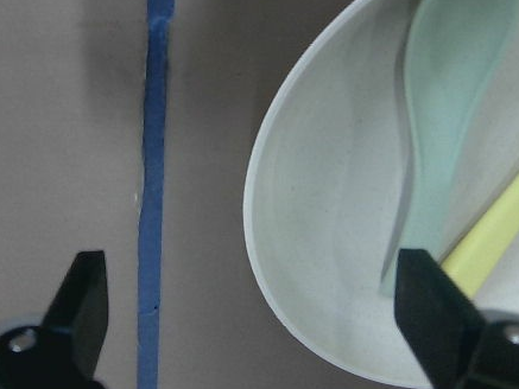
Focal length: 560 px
Euclidean distance, fingertips → the spoon at x=467, y=14?
0.128 m
Current distance from fingertips to the plate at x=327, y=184?
0.086 m
